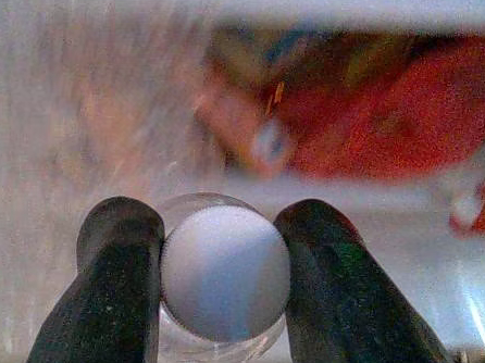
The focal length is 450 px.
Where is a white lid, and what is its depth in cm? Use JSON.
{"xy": [224, 262], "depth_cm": 8.6}
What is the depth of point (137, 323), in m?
0.062
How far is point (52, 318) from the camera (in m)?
0.066
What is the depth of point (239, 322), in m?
0.085
